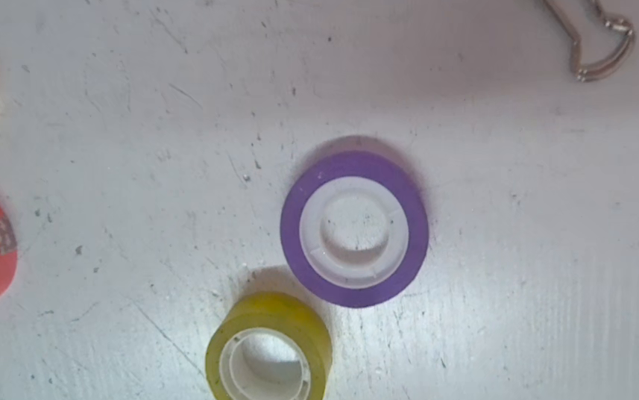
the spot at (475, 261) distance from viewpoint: 18.8 centimetres
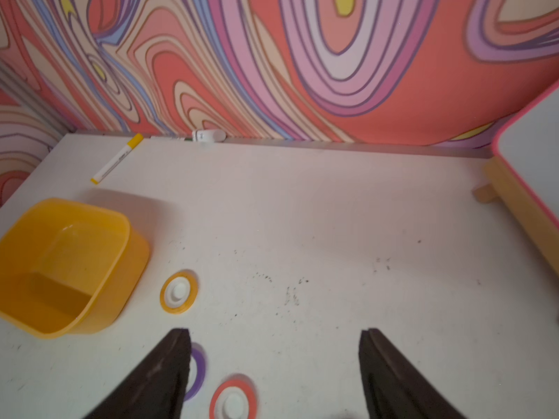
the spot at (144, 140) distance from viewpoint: 56.0 centimetres
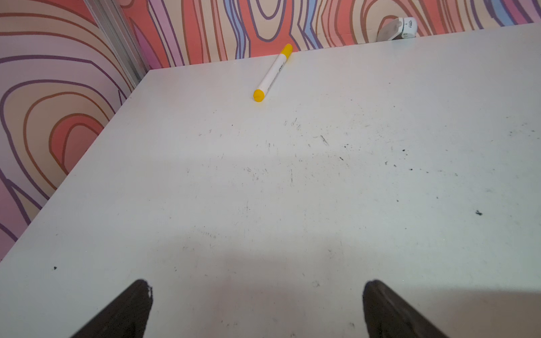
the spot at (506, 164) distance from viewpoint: 20.4 centimetres
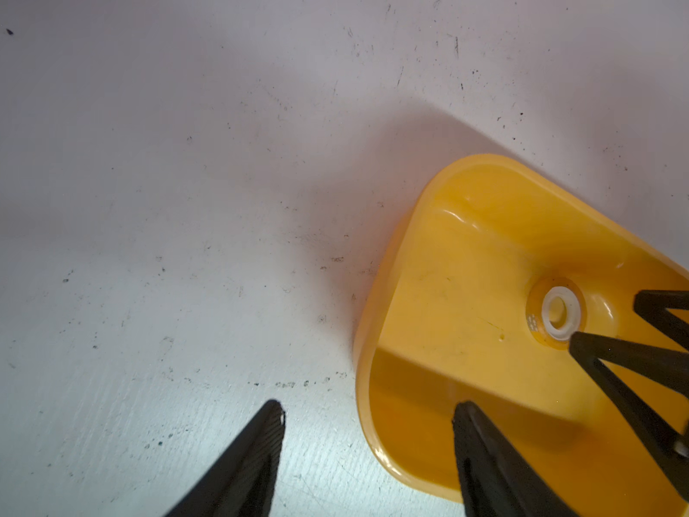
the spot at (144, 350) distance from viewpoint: 17.5 centimetres
